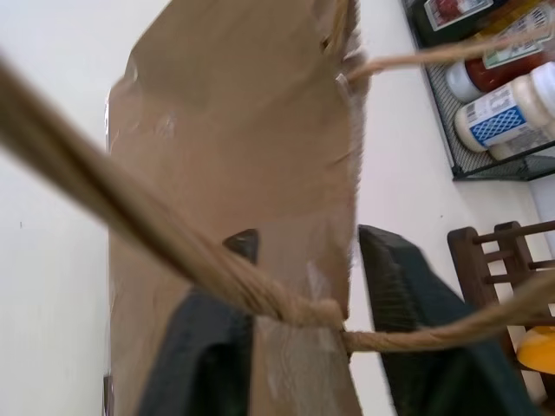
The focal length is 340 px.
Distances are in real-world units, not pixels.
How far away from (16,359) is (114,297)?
0.043m

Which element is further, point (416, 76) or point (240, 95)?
point (416, 76)

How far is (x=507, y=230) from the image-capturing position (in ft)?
1.195

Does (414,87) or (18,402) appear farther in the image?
(414,87)

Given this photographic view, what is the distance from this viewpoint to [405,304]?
0.066 meters

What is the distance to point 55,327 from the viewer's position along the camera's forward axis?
150mm

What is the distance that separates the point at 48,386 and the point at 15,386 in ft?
0.037

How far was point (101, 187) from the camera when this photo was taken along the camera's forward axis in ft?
0.343

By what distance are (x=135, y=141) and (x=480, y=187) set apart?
39.1 centimetres

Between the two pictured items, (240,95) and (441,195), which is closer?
(240,95)

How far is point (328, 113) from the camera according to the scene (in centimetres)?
9.5

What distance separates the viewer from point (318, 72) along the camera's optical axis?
0.096 meters

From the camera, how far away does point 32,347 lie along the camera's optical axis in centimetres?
14.4

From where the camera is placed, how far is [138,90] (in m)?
0.162

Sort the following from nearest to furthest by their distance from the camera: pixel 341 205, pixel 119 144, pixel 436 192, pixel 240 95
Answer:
pixel 341 205 < pixel 240 95 < pixel 119 144 < pixel 436 192

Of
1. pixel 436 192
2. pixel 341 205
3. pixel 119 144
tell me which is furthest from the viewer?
pixel 436 192

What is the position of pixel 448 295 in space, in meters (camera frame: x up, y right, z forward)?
(-0.017, 0.033, 0.065)

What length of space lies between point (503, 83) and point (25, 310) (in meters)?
0.478

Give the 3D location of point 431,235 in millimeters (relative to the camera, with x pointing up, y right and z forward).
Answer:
(-26, 149, 323)

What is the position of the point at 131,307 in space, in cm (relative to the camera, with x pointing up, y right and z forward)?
(-4.0, -5.7, 13.6)

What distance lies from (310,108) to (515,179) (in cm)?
47.3

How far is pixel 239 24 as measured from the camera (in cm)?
11.7
